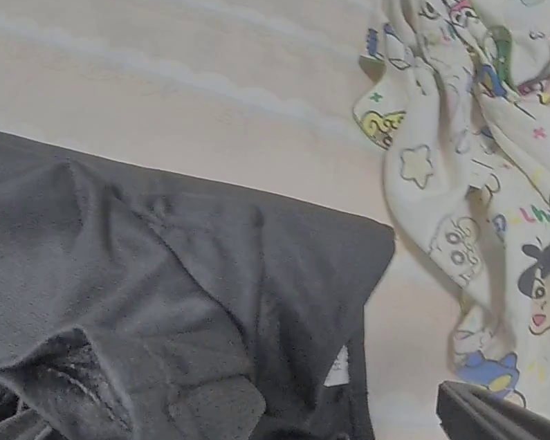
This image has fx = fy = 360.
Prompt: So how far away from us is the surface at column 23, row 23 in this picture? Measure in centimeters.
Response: around 19.5 centimeters

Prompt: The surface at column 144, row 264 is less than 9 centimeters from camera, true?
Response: no

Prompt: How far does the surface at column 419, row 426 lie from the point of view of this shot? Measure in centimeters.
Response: around 16.1 centimeters

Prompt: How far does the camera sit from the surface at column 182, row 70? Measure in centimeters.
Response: around 20.8 centimeters

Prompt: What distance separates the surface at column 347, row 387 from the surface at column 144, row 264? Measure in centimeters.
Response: around 10.8 centimeters

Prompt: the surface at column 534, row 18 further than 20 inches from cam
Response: no

